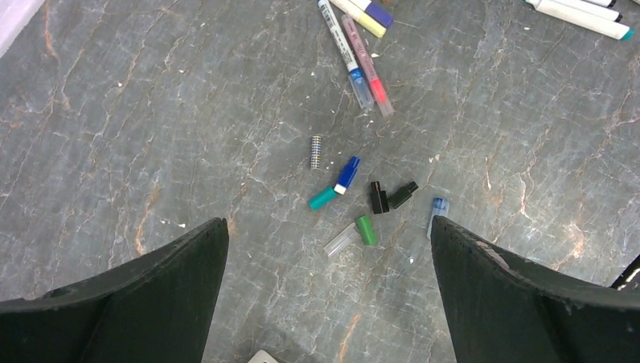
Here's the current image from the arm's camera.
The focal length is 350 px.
what is distance of the surface at x=477, y=68 to the camera
A. 0.168 m
B. 0.356 m
C. 1.590 m
D. 0.752 m
B
Give an estimate of the distance between the surface at x=639, y=58 and the surface at x=477, y=68.
A. 0.487 m
B. 0.155 m
C. 0.274 m
D. 0.087 m
B
How far does the camera sit from the surface at x=639, y=58?
A. 0.634 m
B. 0.331 m
B
Please compute the straight-line distance between the surface at x=509, y=65 and the surface at x=223, y=263.
A. 0.230 m
B. 0.350 m
B
